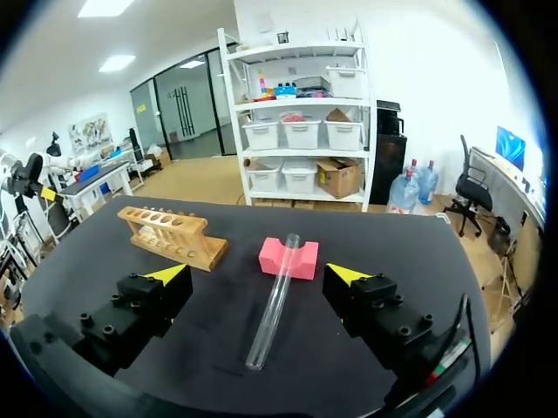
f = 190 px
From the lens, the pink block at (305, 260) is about 0.23 m away.
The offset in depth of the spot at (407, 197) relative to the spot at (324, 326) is 0.94 m.
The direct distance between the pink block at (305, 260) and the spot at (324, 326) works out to 0.09 m.
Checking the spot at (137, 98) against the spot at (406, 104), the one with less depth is the spot at (406, 104).
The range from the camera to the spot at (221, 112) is 3.09 m.
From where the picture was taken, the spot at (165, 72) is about 2.79 m away.
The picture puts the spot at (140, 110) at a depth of 3.40 m.
